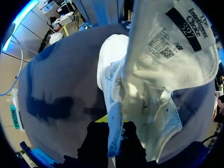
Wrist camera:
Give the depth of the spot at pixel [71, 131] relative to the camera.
17.1 centimeters.
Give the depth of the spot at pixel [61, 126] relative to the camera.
17.6 centimeters.
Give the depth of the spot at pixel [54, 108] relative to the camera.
18.5 centimeters.
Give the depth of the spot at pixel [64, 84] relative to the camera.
18.8 centimeters.
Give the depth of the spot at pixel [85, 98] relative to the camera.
17.7 centimeters.
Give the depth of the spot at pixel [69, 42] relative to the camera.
20.6 centimeters.
